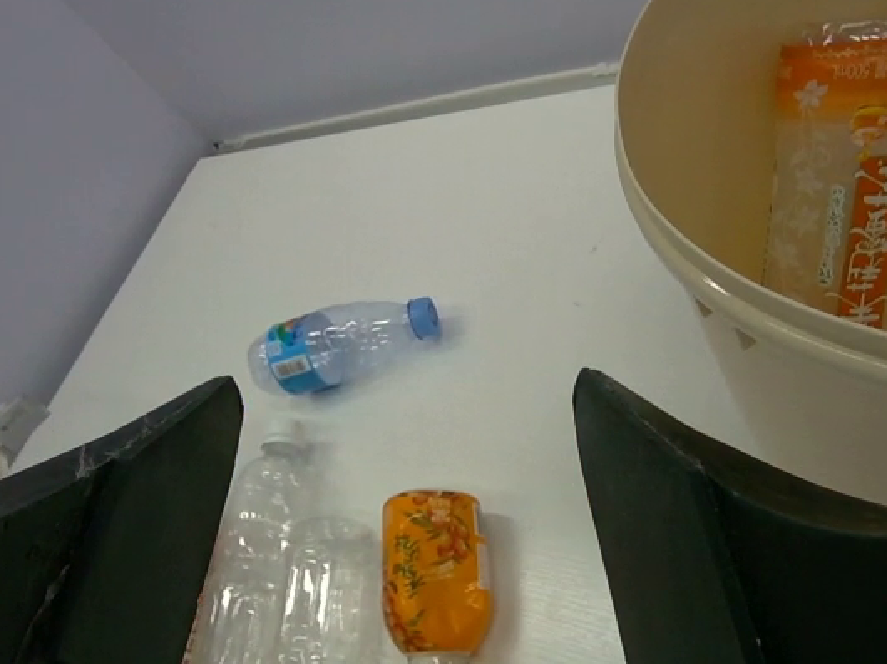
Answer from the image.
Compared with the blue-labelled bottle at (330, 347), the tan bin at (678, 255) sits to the right in the photo.
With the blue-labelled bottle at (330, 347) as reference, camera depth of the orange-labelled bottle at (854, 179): closer.
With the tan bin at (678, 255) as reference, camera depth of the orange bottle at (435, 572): farther.
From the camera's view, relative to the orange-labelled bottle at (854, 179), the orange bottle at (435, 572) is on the left.
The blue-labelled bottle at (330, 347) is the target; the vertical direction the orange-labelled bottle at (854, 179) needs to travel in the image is down.
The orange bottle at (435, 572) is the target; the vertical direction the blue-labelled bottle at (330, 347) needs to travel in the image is down.
